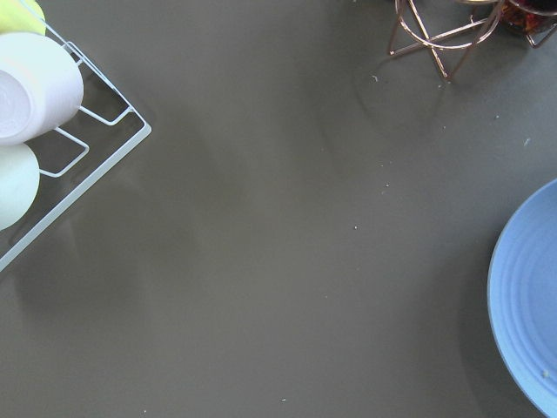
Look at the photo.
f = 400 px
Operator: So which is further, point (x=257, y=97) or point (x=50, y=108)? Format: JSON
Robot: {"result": "point (x=257, y=97)"}
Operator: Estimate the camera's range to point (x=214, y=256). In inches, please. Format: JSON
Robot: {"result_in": 14.9}
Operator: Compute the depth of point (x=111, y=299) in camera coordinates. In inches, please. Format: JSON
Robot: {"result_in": 15.0}
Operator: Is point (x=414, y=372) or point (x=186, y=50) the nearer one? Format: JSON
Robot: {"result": "point (x=414, y=372)"}
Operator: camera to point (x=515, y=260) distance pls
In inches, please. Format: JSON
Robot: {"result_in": 13.6}
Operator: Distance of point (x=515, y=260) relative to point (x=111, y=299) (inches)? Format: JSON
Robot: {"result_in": 14.3}
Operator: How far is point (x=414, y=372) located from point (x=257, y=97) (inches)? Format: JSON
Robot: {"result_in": 11.5}
